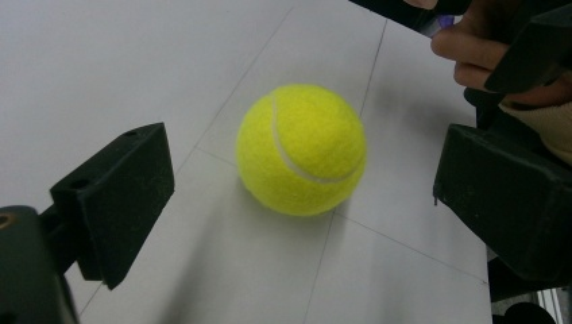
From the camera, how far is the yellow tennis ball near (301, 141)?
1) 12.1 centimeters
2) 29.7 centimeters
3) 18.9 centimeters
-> 1)
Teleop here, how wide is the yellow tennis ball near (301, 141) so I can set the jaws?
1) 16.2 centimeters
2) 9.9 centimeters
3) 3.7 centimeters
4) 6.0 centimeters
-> 4)
